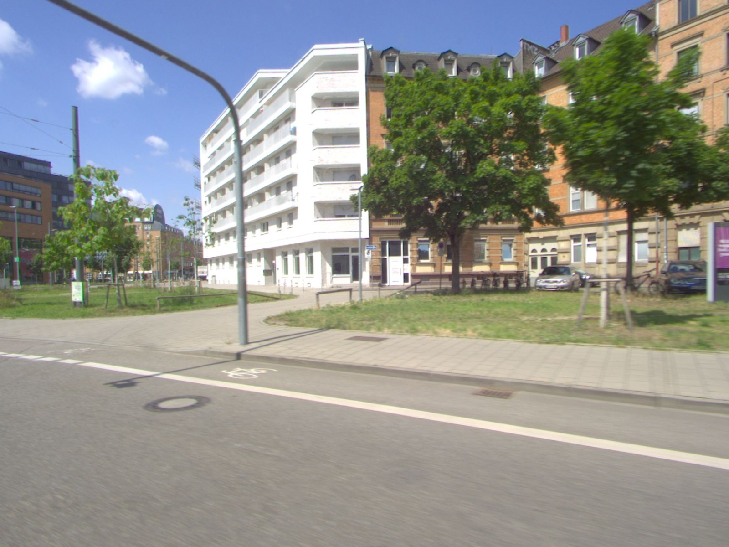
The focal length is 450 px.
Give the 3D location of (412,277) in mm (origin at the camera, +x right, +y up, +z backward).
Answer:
(3951, -351, -36405)

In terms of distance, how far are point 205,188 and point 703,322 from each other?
214 ft

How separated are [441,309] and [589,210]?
23266mm

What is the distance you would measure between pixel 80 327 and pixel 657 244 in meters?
31.7

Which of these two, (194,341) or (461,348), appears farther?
(194,341)

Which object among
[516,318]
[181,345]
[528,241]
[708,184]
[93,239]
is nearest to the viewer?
[181,345]

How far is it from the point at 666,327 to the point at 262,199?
4331cm

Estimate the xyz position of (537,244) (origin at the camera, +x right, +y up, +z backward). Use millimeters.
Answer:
(14319, 2304, -36723)

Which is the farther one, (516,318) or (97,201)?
(97,201)

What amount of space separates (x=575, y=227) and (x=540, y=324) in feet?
83.2

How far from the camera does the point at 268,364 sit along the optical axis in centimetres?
834

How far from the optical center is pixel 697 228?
27.1 metres

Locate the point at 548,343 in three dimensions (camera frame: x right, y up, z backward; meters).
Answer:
(3.57, -1.30, -8.55)

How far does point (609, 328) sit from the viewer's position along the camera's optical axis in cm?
923

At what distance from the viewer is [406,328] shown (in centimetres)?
1118

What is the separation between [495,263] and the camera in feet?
122

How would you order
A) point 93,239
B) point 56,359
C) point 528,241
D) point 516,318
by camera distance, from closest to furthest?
1. point 56,359
2. point 516,318
3. point 93,239
4. point 528,241

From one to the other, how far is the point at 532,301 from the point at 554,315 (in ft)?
13.4

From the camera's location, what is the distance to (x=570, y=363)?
7.00 m

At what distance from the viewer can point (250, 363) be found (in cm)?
849

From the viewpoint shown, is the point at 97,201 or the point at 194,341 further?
the point at 97,201

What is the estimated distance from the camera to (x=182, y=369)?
7940mm

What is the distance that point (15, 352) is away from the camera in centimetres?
1004
